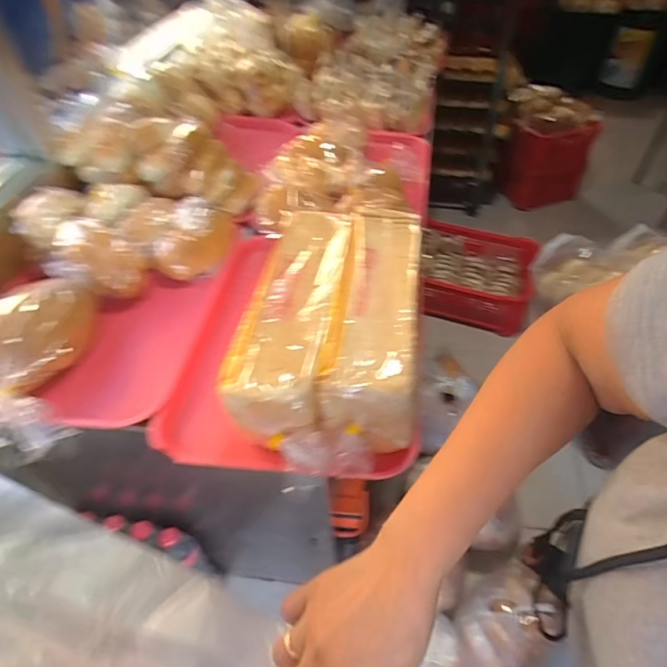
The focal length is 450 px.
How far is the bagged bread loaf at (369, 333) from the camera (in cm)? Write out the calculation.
Edge pixels: (381, 211), (375, 454)
Real size ~ 30.6 cm
Size in the image = sqrt((381 - 375)**2 + (454 - 211)**2) = 243 px
Depth = focal length * real size / size in the image = 450 * 30.6 / 243 = 56.7 cm
